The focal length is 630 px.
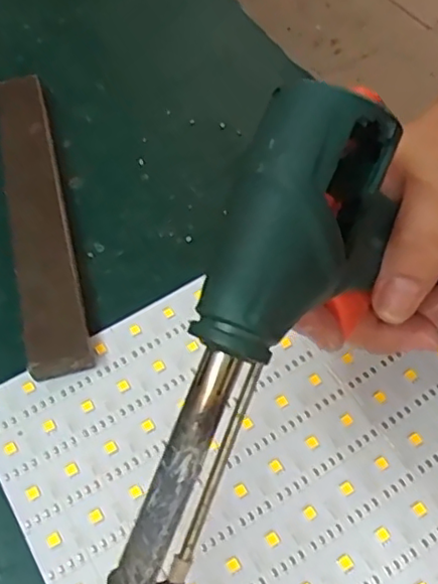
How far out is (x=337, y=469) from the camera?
0.909 ft

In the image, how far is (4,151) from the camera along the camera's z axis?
1.230 feet

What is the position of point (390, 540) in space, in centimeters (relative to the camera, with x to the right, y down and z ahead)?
(7.1, 10.3, 26.1)

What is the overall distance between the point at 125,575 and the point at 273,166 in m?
0.13

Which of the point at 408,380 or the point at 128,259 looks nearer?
the point at 408,380

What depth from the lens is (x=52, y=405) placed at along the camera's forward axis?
295 millimetres

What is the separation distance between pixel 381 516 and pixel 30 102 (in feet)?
1.01

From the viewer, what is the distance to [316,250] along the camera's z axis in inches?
7.47

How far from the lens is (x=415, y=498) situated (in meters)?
0.27

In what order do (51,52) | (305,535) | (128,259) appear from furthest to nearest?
(51,52)
(128,259)
(305,535)

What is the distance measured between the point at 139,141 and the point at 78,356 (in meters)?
0.16

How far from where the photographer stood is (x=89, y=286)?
332 millimetres

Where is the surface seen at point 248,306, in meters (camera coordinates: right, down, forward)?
(0.008, 0.004, 0.183)

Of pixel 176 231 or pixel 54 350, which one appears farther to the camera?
pixel 176 231

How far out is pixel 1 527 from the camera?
266 mm

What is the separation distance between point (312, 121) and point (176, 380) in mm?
156

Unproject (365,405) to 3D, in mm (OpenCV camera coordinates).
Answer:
(67, 52, 291)

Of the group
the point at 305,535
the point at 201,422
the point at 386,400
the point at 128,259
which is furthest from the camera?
the point at 128,259

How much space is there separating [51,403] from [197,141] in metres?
0.19

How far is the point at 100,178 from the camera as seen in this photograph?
1.222 feet

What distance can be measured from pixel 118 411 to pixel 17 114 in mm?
203

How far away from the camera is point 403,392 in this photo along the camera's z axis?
0.29 metres

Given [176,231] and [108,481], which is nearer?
[108,481]
